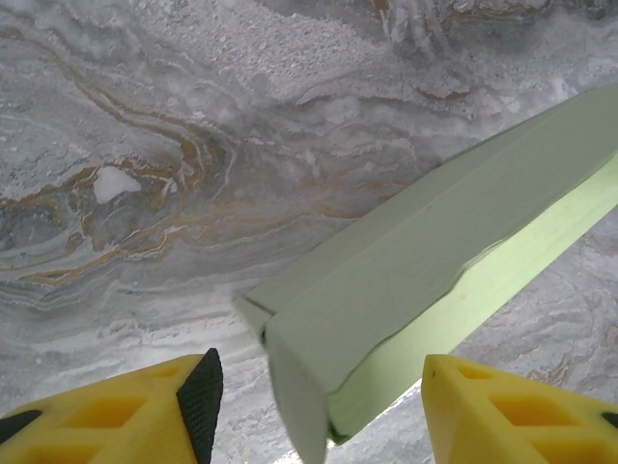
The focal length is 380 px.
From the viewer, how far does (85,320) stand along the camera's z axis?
0.181 meters

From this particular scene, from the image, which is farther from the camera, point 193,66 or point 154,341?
point 193,66

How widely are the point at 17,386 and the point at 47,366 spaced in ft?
0.045

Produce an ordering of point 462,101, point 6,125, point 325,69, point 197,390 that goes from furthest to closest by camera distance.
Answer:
1. point 462,101
2. point 325,69
3. point 6,125
4. point 197,390

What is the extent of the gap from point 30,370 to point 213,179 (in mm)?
124

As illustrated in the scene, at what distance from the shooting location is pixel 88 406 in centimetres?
6.6

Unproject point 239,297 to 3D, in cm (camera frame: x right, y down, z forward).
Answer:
(-3.9, 3.4, 20.0)

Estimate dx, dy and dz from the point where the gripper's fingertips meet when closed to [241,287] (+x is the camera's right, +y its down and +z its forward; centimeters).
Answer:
(-3.9, -0.6, 10.8)

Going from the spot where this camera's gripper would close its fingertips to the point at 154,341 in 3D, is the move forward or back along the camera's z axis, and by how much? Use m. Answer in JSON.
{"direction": "forward", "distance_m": 0.094}

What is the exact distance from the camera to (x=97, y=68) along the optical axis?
197 millimetres

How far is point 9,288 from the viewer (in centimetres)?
17.5

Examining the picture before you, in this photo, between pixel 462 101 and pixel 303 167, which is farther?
pixel 462 101

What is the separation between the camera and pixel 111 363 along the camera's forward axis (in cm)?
18.1

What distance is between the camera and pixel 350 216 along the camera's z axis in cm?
22.1

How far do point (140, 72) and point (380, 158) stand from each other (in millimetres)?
143

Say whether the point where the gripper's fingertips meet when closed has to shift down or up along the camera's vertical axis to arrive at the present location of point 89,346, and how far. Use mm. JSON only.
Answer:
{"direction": "down", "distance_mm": 19}

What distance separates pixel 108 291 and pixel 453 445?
0.559 ft

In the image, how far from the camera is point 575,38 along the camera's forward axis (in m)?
0.284

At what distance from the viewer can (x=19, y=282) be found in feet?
0.578

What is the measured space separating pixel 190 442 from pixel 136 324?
12.8 cm

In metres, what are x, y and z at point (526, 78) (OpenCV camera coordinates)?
(0.152, -0.109, 0.267)

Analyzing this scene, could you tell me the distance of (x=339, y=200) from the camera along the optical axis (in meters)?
0.220

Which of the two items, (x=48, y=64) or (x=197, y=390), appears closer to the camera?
(x=197, y=390)

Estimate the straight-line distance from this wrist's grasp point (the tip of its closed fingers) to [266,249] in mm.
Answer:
120

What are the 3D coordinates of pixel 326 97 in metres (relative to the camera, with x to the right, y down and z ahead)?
(0.008, -0.081, 0.227)

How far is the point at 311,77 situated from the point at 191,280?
136 mm

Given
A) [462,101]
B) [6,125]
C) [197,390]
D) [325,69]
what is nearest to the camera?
[197,390]
